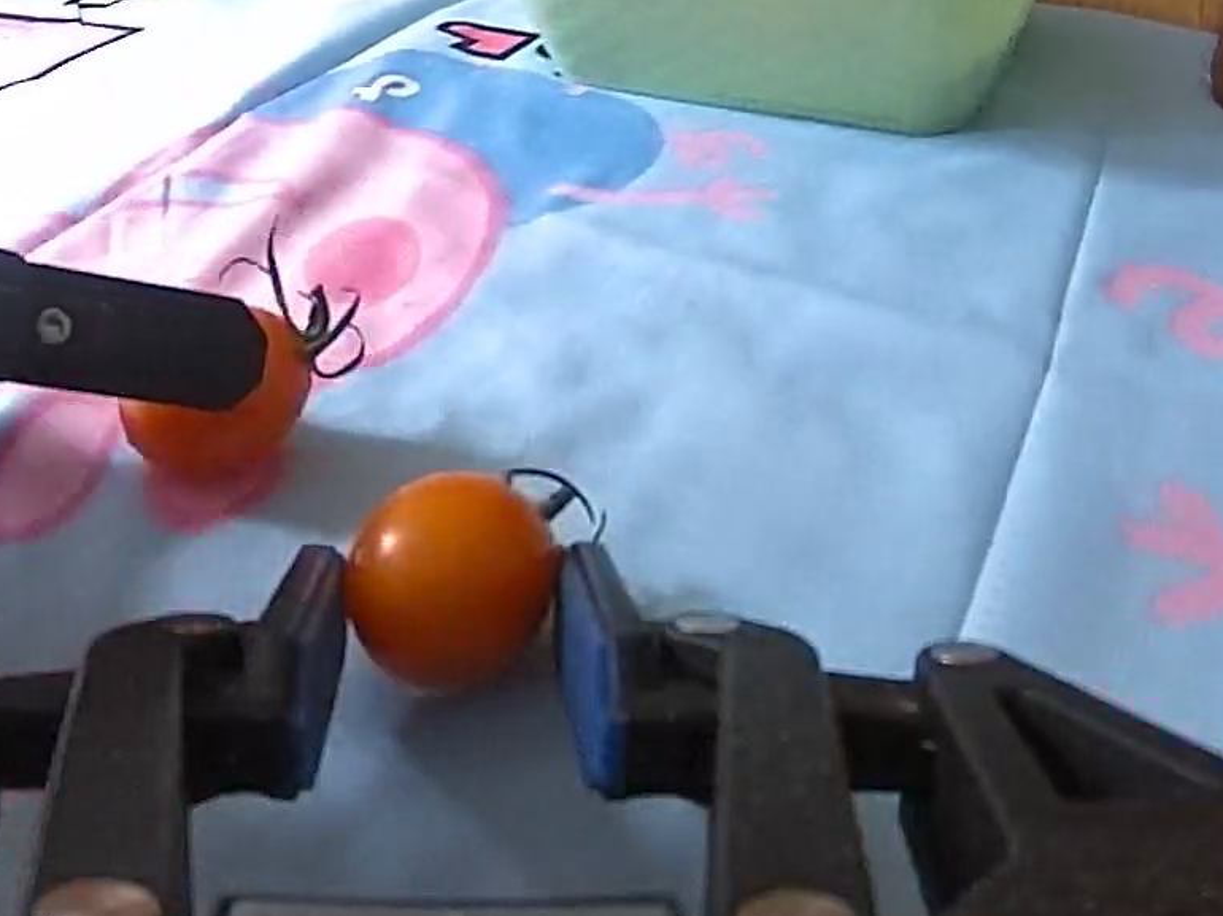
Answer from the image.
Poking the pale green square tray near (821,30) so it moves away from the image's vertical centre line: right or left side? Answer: left
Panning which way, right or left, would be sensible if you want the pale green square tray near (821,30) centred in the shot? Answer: right
